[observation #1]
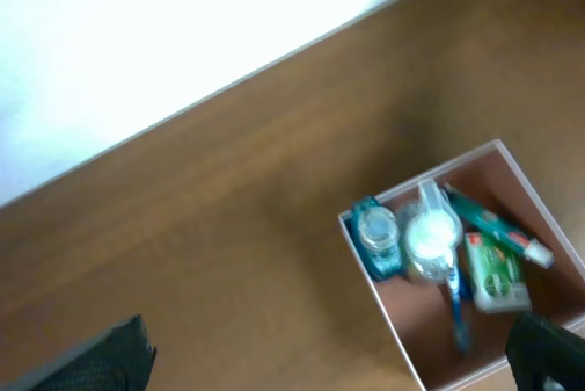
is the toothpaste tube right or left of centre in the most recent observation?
right
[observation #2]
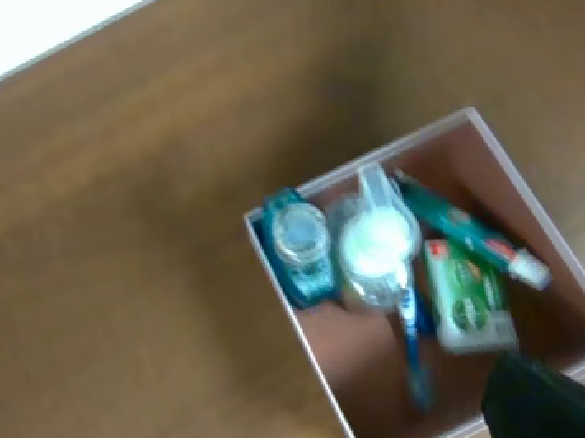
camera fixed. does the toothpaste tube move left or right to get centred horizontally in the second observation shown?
left
